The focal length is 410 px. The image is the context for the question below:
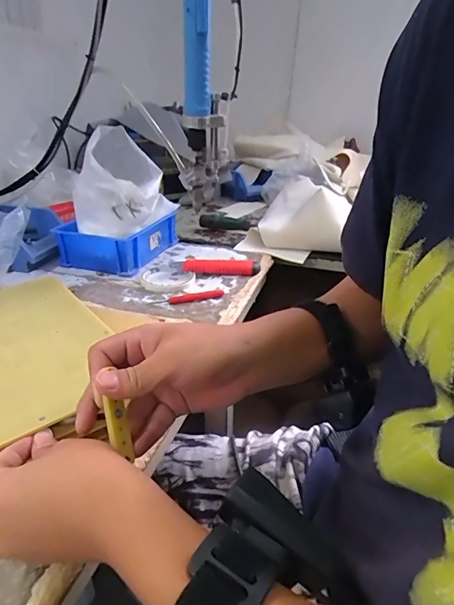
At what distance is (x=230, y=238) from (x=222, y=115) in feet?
0.964

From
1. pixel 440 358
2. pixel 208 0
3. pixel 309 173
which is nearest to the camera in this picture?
pixel 440 358

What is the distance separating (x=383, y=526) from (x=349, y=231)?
0.815 feet

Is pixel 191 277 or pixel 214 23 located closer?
pixel 214 23

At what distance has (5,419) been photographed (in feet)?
1.030

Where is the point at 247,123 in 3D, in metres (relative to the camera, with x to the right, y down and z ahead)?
(0.066, -0.560, 1.269)

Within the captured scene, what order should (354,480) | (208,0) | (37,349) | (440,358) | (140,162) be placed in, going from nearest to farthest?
1. (440,358)
2. (354,480)
3. (37,349)
4. (208,0)
5. (140,162)

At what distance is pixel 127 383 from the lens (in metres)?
0.273

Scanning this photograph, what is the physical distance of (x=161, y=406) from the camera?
30.9 cm

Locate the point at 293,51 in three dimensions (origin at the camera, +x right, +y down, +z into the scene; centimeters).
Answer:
(20.9, -78.8, 127.3)

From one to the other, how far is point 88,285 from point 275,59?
3.305 feet

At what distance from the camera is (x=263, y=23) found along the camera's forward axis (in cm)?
115.6

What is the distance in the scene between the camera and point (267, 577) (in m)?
0.180

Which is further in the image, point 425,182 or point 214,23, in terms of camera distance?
point 214,23

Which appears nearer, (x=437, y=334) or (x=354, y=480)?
(x=437, y=334)

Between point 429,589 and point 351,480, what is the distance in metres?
0.156

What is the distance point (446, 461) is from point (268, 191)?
3.156 ft

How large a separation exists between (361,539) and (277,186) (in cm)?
93.6

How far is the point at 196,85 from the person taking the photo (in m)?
0.557

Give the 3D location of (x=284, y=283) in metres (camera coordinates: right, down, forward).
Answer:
(0.153, -0.050, 1.071)

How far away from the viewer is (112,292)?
600 millimetres

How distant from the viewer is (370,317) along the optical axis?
0.363 m

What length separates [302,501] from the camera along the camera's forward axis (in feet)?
1.263
